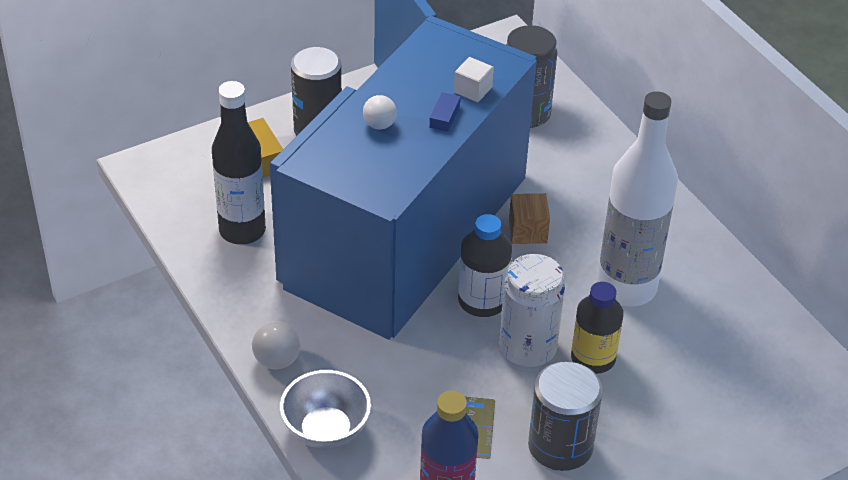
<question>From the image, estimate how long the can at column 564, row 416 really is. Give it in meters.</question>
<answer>0.13m</answer>
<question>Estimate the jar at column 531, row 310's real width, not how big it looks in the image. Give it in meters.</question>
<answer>0.07m</answer>
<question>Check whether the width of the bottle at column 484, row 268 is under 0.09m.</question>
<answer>Yes</answer>
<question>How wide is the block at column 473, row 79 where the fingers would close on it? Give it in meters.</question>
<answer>0.05m</answer>
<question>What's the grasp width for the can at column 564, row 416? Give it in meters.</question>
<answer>0.07m</answer>
